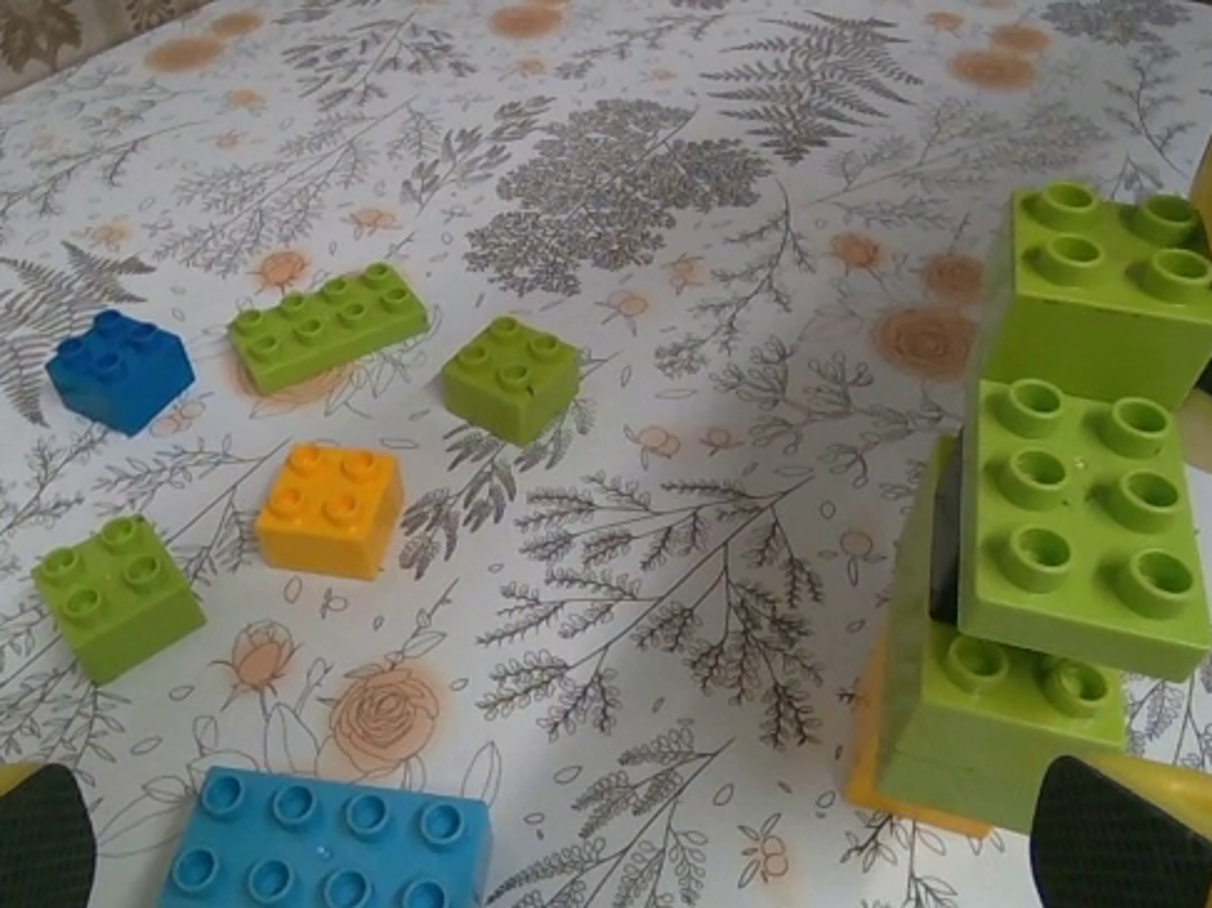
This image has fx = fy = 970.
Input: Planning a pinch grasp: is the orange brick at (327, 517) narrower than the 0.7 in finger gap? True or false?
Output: False
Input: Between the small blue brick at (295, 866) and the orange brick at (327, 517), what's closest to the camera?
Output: The small blue brick
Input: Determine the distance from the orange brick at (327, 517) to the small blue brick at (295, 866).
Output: 9.3 cm
